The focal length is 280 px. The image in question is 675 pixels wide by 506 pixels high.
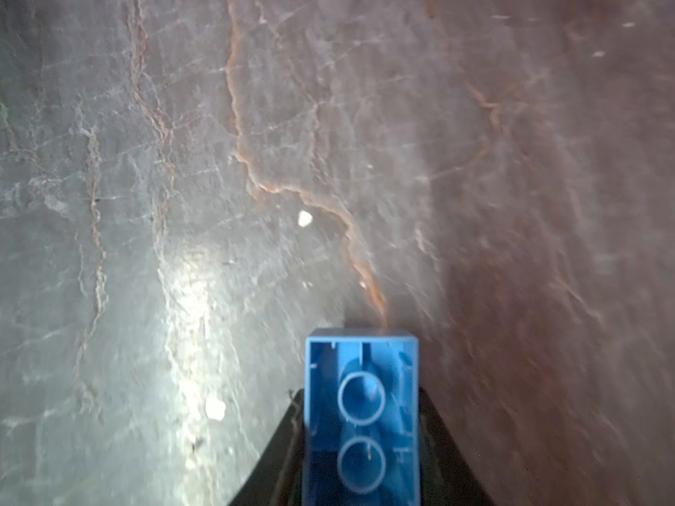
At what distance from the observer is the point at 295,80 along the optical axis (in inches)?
5.40

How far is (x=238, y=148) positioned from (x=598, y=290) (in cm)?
18.0

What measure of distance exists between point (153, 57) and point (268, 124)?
0.06m

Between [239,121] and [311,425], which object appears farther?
[239,121]

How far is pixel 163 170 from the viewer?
12.9 cm

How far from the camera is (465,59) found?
0.467ft

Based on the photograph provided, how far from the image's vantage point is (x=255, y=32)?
0.14m

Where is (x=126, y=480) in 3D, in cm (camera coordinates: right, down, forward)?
(-7.8, 7.9, 11.3)

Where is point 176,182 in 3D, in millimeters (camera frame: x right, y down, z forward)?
(-70, -29, 128)

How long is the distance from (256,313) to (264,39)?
0.12m

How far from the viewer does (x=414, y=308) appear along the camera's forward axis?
124mm

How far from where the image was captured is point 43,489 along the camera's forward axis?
112 mm

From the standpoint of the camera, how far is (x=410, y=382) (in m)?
0.08

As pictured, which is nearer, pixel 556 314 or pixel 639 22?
pixel 556 314

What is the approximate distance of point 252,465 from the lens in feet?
0.38

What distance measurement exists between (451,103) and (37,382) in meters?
0.21
